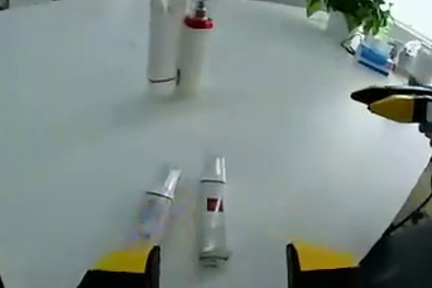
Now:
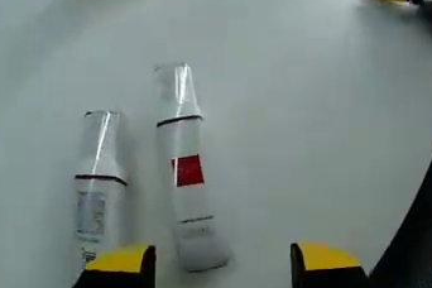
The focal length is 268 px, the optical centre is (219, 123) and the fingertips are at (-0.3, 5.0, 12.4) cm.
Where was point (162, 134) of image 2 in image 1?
[203, 187]
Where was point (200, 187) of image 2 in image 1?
[223, 213]
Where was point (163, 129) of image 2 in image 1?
[204, 184]
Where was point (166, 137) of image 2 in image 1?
[206, 188]
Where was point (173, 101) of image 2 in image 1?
[213, 172]
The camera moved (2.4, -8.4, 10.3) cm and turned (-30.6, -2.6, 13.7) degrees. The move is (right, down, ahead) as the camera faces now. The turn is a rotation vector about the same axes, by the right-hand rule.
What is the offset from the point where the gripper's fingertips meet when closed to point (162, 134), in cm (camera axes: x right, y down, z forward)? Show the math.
Match in image 1: (203, 187)
Lens distortion: small
Without the rotation = (203, 187) rotated by (30.6, 2.6, -13.7) degrees = (213, 42)
Shift in y = 42 - 134 = -92 px
Pixels from centre = 42 - 123 = -81 px
Depth = (focal length * move down - pixels from centre * move ahead) / shift = (268 * (-8.4) - (-81) * 10.3) / (-92) = (-2251.2 - (-834.3)) / (-92) = -1416.9 / (-92) = 15.4 cm
Right of the camera = (x - centre x) * depth / focal length = (162 - 219) * 15.4 / 268 = -3.3 cm
Down from the camera = (y - centre y) * depth / focal length = (134 - 123) * 15.4 / 268 = 0.6 cm
Offset = (right, down, depth) - fingertips = (-3.3, 0.6, 15.4) - (-0.3, 5.0, 12.4) = (-3.0, -4.4, 3.0) cm
Between the fingers? no
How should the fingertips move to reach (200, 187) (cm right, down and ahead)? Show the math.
Match in image 1: (223, 213)
Lens distortion: small
Without the rotation = (223, 213) rotated by (30.6, 2.6, -13.7) degrees = (239, 62)
Shift in y = 62 - 187 = -125 px
Pixels from centre = 62 - 123 = -61 px
Depth = (focal length * move down - pixels from centre * move ahead) / shift = (268 * (-8.4) - (-61) * 10.3) / (-125) = (-2251.2 - (-628.3)) / (-125) = -1622.9 / (-125) = 13.0 cm
Right of the camera = (x - centre x) * depth / focal length = (200 - 219) * 13.0 / 268 = -0.9 cm
Down from the camera = (y - centre y) * depth / focal length = (187 - 123) * 13.0 / 268 = 3.1 cm
Offset = (right, down, depth) - fingertips = (-0.9, 3.1, 13.0) - (-0.3, 5.0, 12.4) = (-0.6, -1.9, 0.6) cm
Between the fingers? no
